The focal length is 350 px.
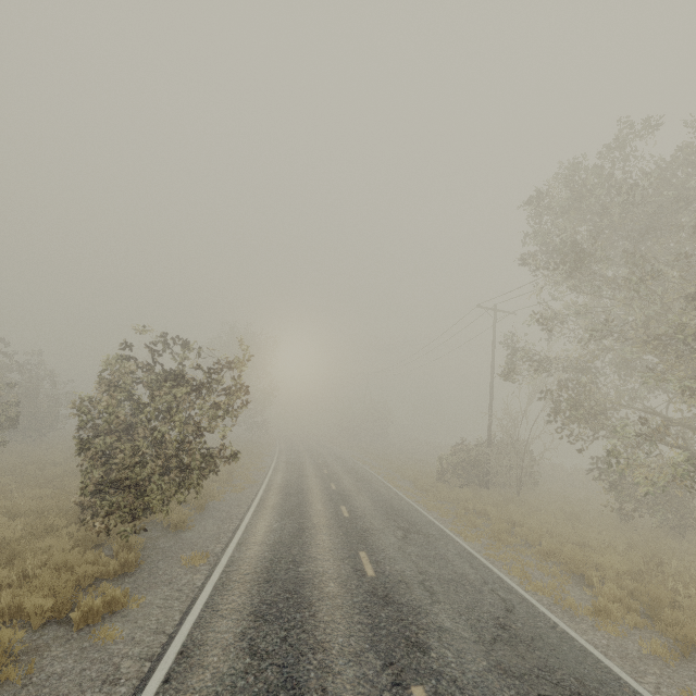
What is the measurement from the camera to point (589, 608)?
784 cm

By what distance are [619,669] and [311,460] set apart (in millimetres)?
24444

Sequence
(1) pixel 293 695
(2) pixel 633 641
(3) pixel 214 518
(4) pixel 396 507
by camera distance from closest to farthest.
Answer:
1. (1) pixel 293 695
2. (2) pixel 633 641
3. (3) pixel 214 518
4. (4) pixel 396 507

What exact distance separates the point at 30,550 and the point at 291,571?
661 cm

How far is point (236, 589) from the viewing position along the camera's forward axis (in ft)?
24.2

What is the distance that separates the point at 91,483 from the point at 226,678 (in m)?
5.53

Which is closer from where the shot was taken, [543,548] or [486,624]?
[486,624]

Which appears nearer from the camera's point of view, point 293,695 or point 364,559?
point 293,695

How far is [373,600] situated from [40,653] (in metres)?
5.62

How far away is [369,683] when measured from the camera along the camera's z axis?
4.93m

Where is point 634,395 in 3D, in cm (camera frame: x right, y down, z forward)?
(1357, 224, 1648)

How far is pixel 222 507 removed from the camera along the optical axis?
46.5ft

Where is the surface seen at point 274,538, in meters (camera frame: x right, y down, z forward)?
(-2.20, 5.73, 10.45)

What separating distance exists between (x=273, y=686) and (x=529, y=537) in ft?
36.0

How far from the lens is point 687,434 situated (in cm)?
1374

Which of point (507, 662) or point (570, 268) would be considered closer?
point (507, 662)

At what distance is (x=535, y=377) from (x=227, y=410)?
13100 millimetres

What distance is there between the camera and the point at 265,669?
5105 mm

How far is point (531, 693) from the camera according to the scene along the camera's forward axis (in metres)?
5.00

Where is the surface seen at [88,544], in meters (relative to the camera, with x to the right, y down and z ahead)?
(-6.94, 5.25, 9.31)

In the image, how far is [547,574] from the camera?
9773 mm

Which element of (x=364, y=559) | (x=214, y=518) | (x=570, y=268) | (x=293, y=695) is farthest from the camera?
(x=214, y=518)

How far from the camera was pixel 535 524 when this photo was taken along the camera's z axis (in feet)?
47.1
